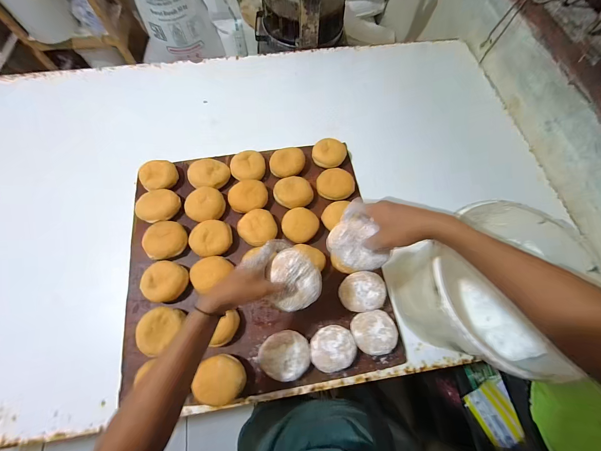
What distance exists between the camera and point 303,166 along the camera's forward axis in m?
0.671

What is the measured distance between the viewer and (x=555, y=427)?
0.513 metres

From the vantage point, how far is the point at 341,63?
95.3 centimetres

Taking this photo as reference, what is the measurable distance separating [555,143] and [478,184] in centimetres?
36.4

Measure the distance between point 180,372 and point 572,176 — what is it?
0.934m

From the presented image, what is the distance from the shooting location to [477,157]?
97.3 centimetres

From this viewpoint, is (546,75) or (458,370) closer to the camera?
(546,75)

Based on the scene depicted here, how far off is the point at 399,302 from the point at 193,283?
45.4 cm

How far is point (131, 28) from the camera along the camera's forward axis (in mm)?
1685

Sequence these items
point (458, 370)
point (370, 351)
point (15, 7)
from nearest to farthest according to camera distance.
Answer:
point (370, 351), point (458, 370), point (15, 7)

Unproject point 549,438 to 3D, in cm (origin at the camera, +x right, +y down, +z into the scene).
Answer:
(50.8, 43.5, 51.7)

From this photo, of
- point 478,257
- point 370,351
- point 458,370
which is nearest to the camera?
point 478,257

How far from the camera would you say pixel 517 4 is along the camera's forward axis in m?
0.705

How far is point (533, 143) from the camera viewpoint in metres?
0.709

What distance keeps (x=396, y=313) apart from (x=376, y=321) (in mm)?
75

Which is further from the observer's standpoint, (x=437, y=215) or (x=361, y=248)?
(x=361, y=248)

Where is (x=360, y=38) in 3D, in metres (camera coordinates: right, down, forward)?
(0.314, -0.983, 1.334)

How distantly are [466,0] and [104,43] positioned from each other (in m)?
1.957

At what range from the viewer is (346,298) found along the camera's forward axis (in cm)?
52.9

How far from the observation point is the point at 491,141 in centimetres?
89.3

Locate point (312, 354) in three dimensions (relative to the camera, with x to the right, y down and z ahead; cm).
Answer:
(2.4, 25.2, 49.7)

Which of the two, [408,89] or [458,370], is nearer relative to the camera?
[458,370]

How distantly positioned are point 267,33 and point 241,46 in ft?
2.904
